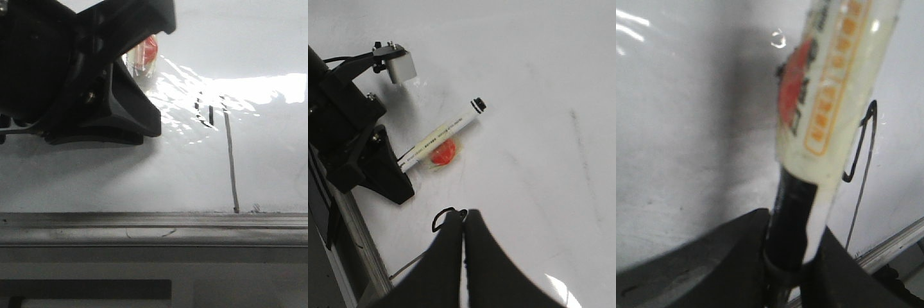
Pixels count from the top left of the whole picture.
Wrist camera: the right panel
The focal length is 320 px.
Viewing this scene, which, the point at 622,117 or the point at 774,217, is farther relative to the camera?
the point at 622,117

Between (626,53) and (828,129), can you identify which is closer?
(828,129)

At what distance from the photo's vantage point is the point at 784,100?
0.263ft

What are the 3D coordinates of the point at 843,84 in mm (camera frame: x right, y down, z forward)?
(16, -15, 69)

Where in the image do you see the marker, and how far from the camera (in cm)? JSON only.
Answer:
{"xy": [831, 90], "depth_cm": 7.0}

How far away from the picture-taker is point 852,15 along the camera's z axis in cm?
6.4

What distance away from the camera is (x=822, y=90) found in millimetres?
71

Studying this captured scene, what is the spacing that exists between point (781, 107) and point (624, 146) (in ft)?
0.288

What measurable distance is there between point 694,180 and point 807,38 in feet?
0.385

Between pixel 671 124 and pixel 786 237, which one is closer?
pixel 786 237

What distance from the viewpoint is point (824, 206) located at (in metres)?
0.083

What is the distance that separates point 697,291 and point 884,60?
0.141 m

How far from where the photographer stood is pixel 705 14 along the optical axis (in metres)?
0.110

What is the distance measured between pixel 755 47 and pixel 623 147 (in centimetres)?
7.1

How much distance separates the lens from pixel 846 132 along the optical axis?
74mm

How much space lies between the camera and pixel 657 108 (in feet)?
0.375

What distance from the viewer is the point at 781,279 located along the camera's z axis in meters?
0.082

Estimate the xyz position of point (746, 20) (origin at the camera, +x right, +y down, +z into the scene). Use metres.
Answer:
(-0.009, -0.050, 0.118)
